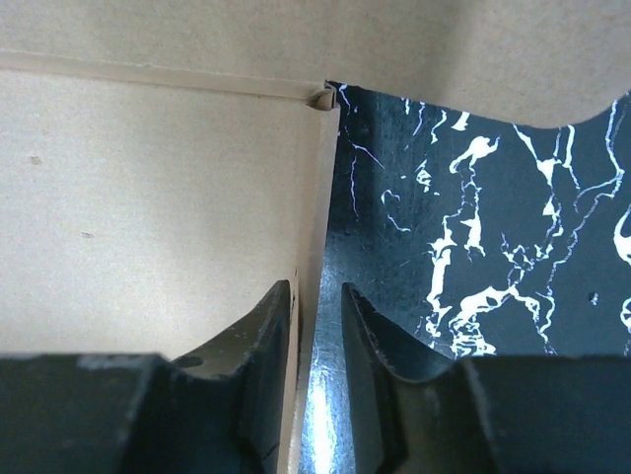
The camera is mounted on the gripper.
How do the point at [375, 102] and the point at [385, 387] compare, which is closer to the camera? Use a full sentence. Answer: Of the point at [375, 102] and the point at [385, 387], the shallower in depth is the point at [385, 387].
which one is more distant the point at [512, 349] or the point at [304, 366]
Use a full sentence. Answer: Between the point at [512, 349] and the point at [304, 366], the more distant from the lens is the point at [512, 349].
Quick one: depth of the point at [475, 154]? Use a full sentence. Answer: The estimated depth of the point at [475, 154] from the camera is 6.6 inches.
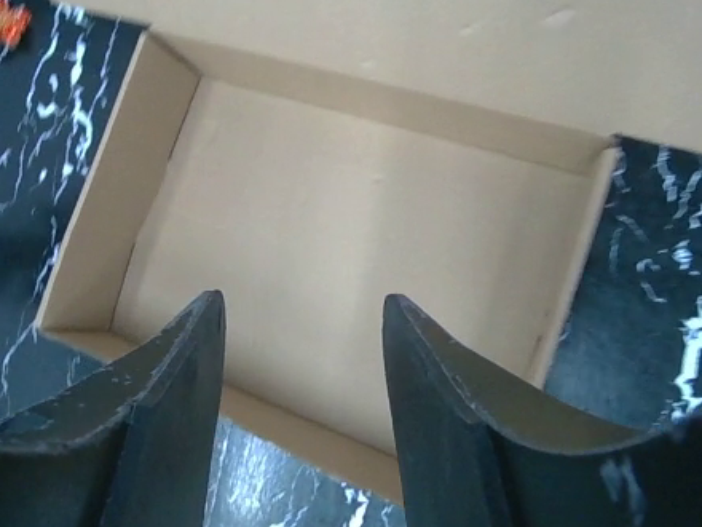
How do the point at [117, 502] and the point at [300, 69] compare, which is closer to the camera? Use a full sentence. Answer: Of the point at [117, 502] and the point at [300, 69], the shallower in depth is the point at [117, 502].
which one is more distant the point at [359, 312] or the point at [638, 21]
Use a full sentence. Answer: Between the point at [359, 312] and the point at [638, 21], the more distant from the lens is the point at [359, 312].
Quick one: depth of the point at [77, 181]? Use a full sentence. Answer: The estimated depth of the point at [77, 181] from the camera is 16.4 inches.
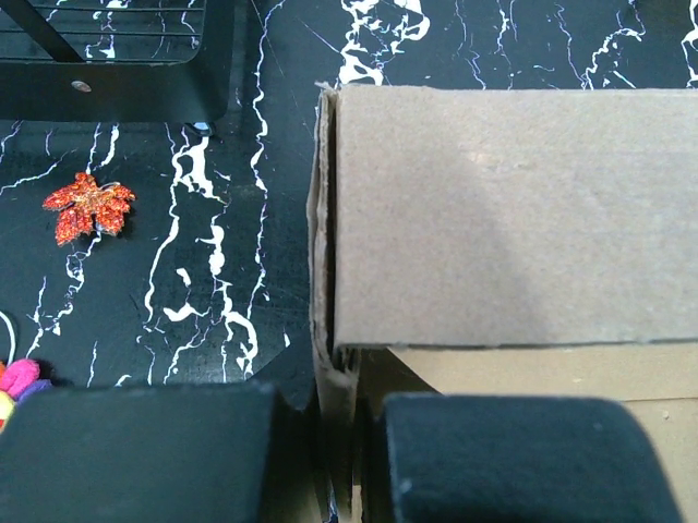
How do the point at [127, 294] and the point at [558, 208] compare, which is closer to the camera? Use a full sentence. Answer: Of the point at [127, 294] and the point at [558, 208], the shallower in depth is the point at [558, 208].
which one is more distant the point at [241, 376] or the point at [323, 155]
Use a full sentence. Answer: Between the point at [241, 376] and the point at [323, 155], the more distant from the lens is the point at [241, 376].
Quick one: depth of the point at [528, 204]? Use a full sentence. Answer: The estimated depth of the point at [528, 204] from the camera is 2.7 inches.
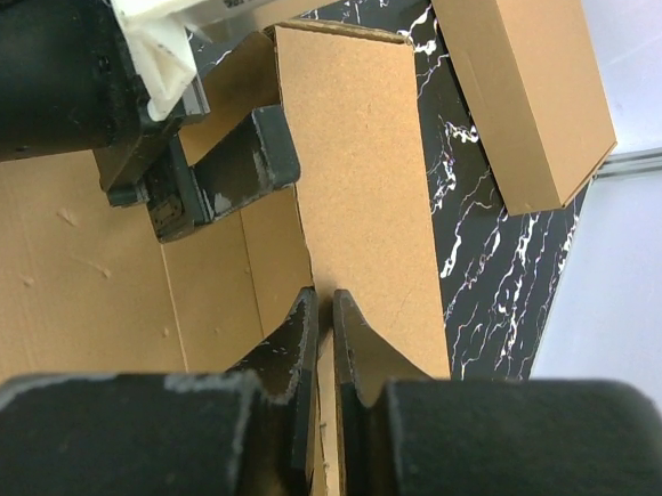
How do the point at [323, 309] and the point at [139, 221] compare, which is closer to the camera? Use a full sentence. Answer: Of the point at [323, 309] and the point at [139, 221], the shallower in depth is the point at [323, 309].
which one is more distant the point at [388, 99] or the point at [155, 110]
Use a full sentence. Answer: Between the point at [388, 99] and the point at [155, 110], the more distant from the lens is the point at [388, 99].
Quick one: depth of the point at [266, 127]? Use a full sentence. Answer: The estimated depth of the point at [266, 127] from the camera is 4.8 inches.
